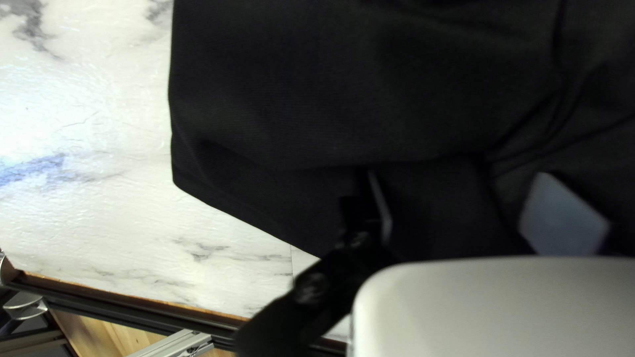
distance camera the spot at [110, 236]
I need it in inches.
11.5
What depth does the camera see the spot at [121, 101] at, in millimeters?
215
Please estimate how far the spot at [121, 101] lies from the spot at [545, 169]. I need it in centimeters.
22.9
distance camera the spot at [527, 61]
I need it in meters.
0.111
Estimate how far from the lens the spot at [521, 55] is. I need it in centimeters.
11.0
